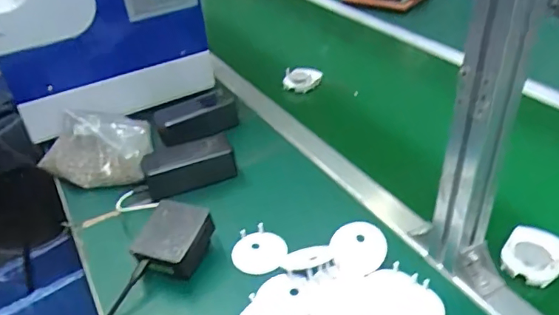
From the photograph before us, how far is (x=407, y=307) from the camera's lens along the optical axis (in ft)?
1.663

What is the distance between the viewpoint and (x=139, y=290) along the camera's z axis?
54.9 centimetres

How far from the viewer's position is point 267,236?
59.8 cm

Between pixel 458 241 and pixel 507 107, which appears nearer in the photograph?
pixel 507 107

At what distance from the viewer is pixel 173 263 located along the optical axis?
53.1 centimetres

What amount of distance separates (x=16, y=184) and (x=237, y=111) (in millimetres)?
789

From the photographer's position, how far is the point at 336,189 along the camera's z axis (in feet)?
2.252

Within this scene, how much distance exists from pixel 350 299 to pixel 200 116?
356 mm

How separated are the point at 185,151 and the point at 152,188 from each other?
2.55 inches

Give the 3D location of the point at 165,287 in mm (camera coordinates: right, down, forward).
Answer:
(-128, 146, 556)

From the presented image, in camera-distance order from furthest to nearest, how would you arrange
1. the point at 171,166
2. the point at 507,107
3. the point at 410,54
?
the point at 410,54, the point at 171,166, the point at 507,107

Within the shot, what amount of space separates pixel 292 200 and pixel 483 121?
12.22 inches

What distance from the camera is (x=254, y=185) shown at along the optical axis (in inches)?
27.20

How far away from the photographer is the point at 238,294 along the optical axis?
52.8 centimetres

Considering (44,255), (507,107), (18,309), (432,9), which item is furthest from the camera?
(432,9)

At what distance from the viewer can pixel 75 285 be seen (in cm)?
75.1

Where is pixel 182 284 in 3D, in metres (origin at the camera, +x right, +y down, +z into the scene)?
(-0.110, 0.143, 0.559)

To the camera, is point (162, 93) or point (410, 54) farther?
point (410, 54)

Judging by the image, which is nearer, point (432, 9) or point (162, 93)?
point (162, 93)

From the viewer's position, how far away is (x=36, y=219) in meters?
1.442

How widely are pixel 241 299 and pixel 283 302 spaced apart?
4.5 centimetres

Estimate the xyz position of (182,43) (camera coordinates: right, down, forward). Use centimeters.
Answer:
(-16.7, -19.5, 85.0)

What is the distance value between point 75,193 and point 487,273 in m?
0.539
